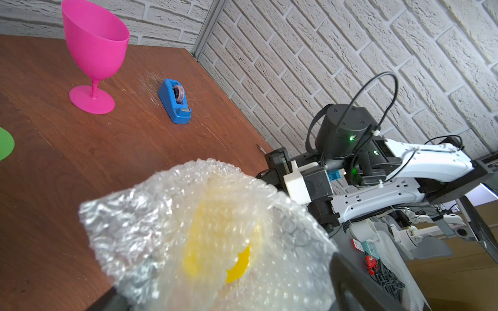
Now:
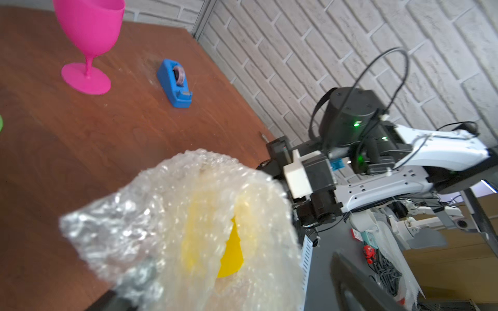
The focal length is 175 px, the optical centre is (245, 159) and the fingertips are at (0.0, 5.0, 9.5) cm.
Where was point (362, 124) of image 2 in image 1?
[356, 139]
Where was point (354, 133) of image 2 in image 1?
[349, 146]
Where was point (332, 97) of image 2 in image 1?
[328, 113]
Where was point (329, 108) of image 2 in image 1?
[325, 122]
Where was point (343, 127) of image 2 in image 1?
[338, 140]
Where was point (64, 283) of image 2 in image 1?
[65, 297]
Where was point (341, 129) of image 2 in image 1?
[337, 143]
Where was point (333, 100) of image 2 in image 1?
[330, 115]
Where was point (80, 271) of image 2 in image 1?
[80, 284]
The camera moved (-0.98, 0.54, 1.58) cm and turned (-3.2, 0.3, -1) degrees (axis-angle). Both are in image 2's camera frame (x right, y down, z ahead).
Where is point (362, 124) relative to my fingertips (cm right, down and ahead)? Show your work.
Same point in image 1: (356, 139)
Lens distortion: small
Corrected for the turn = (356, 139) rotated by (3.2, -0.3, 1) degrees = (356, 131)
Parallax in y = 131 - 124 = 7 px, too small to triangulate
Depth ≈ 23.8 cm
Right of the camera ≈ 16.0 cm
Down from the camera ≈ -4.4 cm
From the fingertips = (right, down, depth) - fingertips = (16.0, -4.4, 23.8) - (0.0, 5.0, 9.5) = (16.0, -9.4, 14.3) cm
Between the fingers? no
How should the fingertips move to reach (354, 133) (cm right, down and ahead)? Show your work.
Same point in image 1: (349, 146)
Lens distortion: small, but non-square pixels can throw off triangulation
Depth ≈ 24.7 cm
Right of the camera ≈ 15.5 cm
Down from the camera ≈ -3.4 cm
From the fingertips = (right, down, depth) - fingertips = (15.5, -3.4, 24.7) - (0.0, 5.0, 9.5) = (15.5, -8.4, 15.2) cm
Between the fingers? no
